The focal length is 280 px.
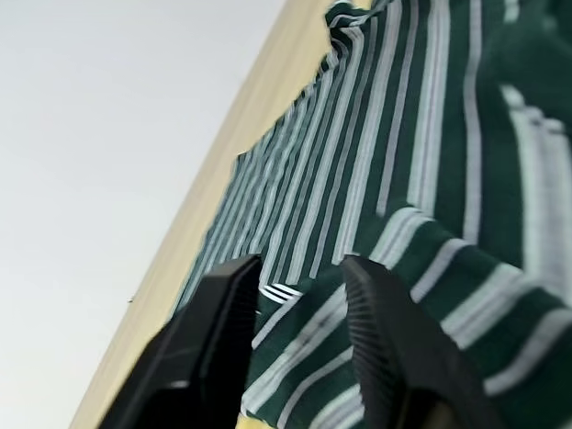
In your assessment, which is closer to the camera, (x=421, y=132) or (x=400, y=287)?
(x=400, y=287)

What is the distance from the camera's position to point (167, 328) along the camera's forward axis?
0.195 ft

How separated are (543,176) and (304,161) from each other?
17.6 centimetres

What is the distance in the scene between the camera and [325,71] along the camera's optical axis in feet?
0.94

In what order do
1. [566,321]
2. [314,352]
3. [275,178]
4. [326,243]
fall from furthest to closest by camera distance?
[275,178], [326,243], [314,352], [566,321]

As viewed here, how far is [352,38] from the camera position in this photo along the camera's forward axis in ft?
0.85

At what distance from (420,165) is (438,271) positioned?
2.27 inches

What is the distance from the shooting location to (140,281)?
49.9cm

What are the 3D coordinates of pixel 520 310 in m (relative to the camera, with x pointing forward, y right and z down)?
(0.065, 0.057, 0.023)

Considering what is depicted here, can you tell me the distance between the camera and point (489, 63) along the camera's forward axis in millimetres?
109

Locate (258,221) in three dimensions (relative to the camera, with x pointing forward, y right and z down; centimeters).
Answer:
(26.0, -2.6, 0.7)

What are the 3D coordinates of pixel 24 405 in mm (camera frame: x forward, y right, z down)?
(552, -544, 396)

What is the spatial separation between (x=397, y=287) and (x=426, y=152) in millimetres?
76

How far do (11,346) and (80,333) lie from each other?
0.12 m

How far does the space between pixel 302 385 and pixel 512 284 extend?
0.09 metres

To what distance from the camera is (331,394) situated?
0.330 feet

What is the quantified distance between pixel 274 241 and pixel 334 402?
130 mm

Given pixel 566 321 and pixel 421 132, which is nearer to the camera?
pixel 566 321

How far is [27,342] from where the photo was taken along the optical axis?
577 mm

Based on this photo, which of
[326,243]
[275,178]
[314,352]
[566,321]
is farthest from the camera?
[275,178]

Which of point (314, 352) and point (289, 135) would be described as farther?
point (289, 135)

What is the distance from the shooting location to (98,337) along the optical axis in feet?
1.66

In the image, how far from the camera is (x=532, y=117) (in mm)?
89
